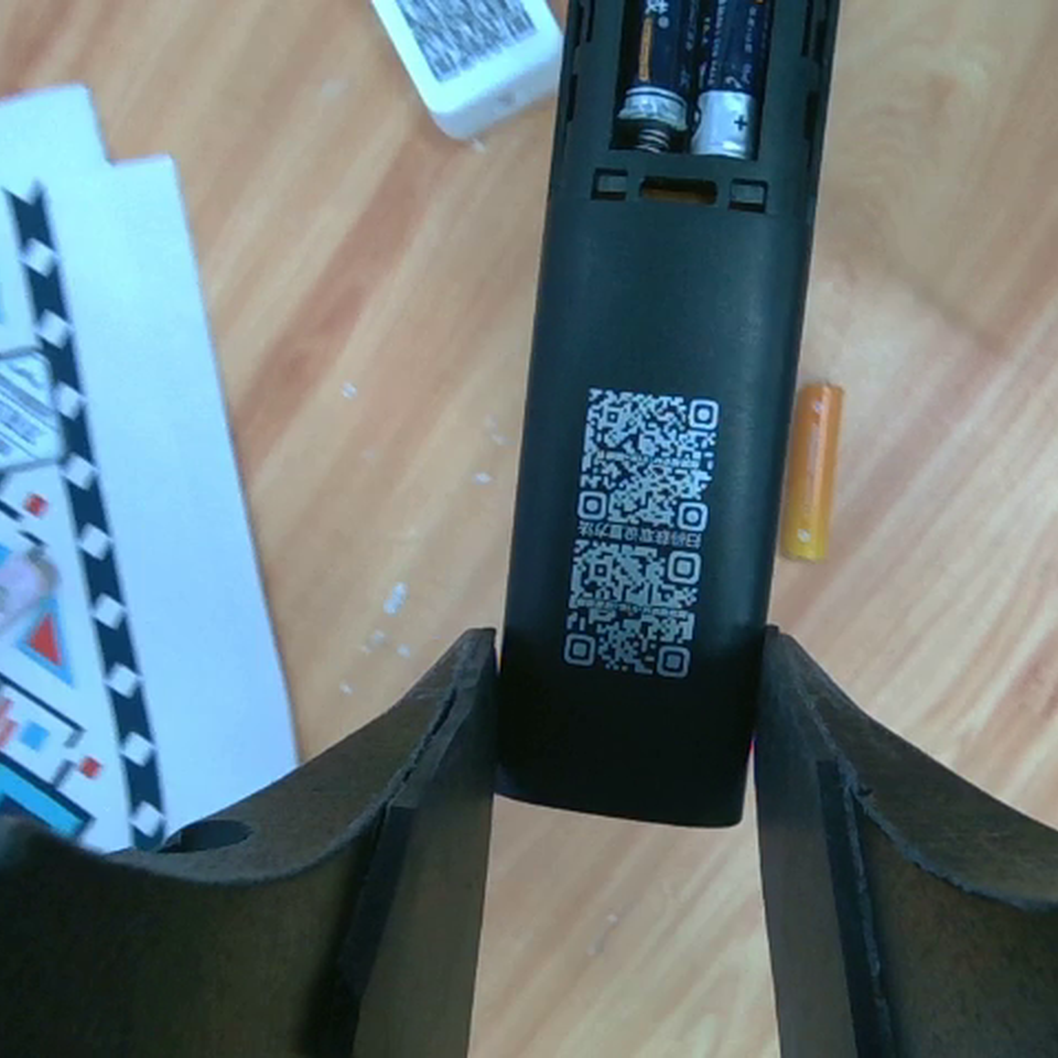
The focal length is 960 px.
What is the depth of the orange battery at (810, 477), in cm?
23.2
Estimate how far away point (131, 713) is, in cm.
24.5
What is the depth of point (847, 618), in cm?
24.0
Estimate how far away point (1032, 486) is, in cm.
23.6
